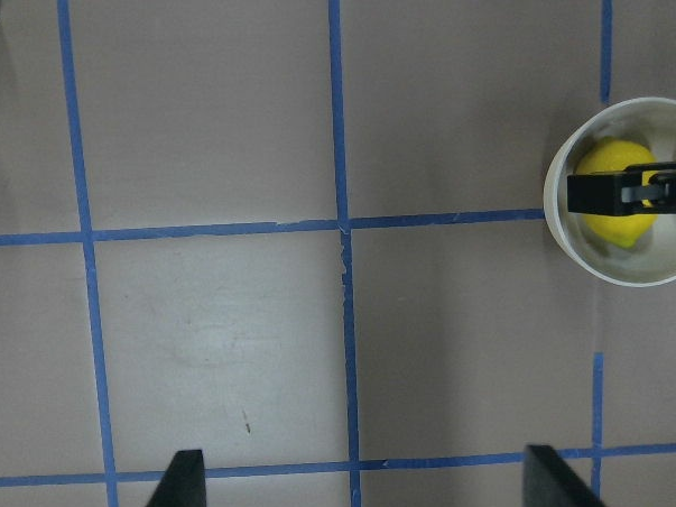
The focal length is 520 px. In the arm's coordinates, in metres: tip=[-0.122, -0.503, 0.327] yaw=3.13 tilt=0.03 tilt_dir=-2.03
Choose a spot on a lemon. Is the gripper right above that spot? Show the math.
Lemon: pixel (612, 154)
Where the gripper would land: (331, 302)
Offset right in the image ≈ 0.235 m
Offset up in the image ≈ 0.126 m
Image right, in the arm's axes = (cos(yaw), sin(yaw)) = (cos(3.13), sin(3.13)) = (-1.000, 0.012)
Image up, in the arm's axes = (-sin(yaw), cos(yaw)) = (-0.012, -1.000)
Move = offset right × image right + offset up × image up = 0.235 × (-1.000, 0.012) + 0.126 × (-0.012, -1.000) = (-0.237, -0.123) m
New position = tip + move = (-0.122, -0.503) + (-0.237, -0.123) = (-0.359, -0.626) m
Distance to move = √((-0.237)² + (-0.123)²) = 0.267 m
Lined up (within 0.02 m)? 0.267 ≥ 0.02, so no
